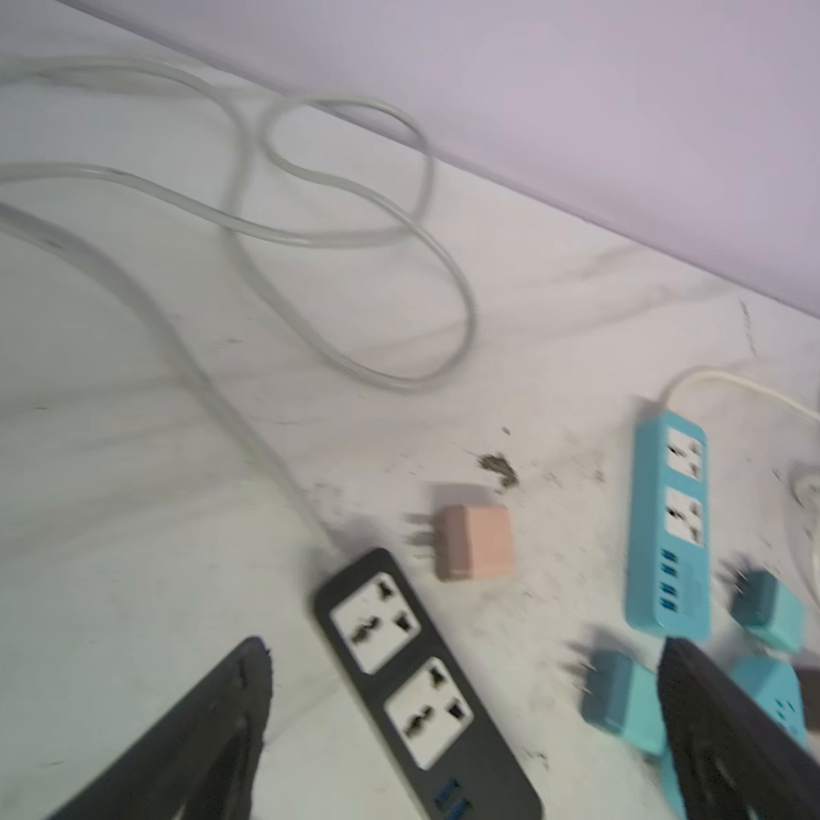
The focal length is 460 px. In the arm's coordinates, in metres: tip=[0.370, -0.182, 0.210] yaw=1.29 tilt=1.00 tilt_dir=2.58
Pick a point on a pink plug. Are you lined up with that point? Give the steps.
Pink plug: at (475, 542)
Spot straight below the gripper: (339, 665)
Error right in the image ≈ 0.074 m
Error up in the image ≈ 0.062 m
Image right, in the arm's axes = (cos(yaw), sin(yaw)) = (cos(1.29), sin(1.29)) = (0.277, 0.961)
Image up, in the arm's axes = (-sin(yaw), cos(yaw)) = (-0.961, 0.277)
Move = error right * image right + error up * image up = 0.074 * (0.277, 0.961) + 0.062 * (-0.961, 0.277) = (-0.039, 0.088) m
New position = tip + move = (0.370, -0.182) + (-0.039, 0.088) = (0.331, -0.094) m
Length of the move = sqrt((-0.039)^2 + 0.088^2) = 0.096 m
Lined up (within 0.02 m)? 0.096 >= 0.02, so no
